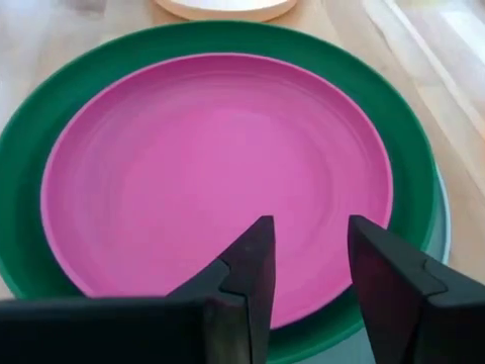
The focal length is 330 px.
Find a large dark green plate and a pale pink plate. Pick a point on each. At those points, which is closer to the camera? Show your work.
Large dark green plate: at (33, 277), depth ≈ 14.3 cm
Pale pink plate: at (220, 141), depth ≈ 21.9 cm
Depths: 14.3 < 21.9
Closer to the camera: large dark green plate
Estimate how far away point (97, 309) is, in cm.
3.5
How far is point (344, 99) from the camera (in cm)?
21.8
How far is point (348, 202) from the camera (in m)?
0.191
